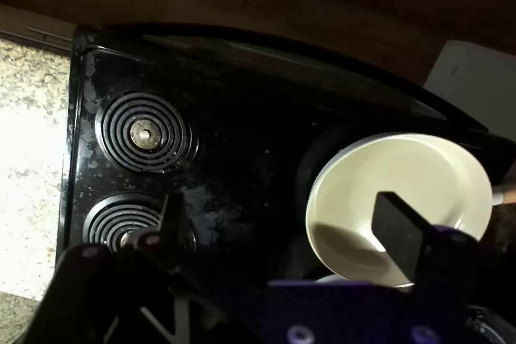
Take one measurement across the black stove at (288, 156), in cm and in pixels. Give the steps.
Real size ≈ 42.4 cm
Endpoints: (275, 277), (299, 56)
Size in the image = √((299 - 275)² + (277 - 56)²) = 222 px
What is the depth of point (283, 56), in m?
0.583
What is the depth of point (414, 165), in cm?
59.1
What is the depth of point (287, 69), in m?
0.581
